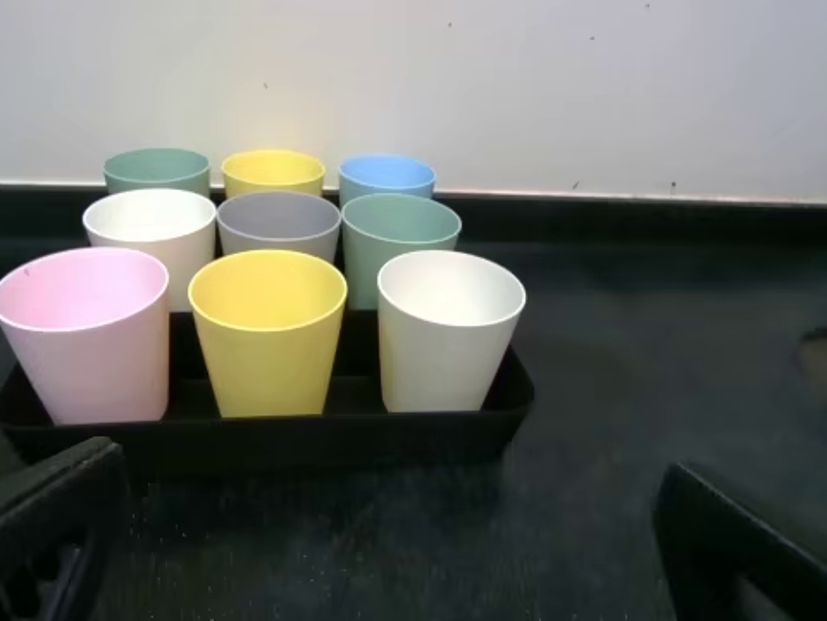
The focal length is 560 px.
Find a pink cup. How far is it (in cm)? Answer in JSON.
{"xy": [81, 302], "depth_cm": 28.9}
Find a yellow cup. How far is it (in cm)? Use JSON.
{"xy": [267, 294], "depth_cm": 30.0}
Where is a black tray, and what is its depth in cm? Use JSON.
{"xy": [198, 442], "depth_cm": 26.4}
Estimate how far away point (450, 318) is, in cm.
31.0
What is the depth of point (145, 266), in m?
0.281
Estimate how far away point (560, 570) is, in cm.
24.8
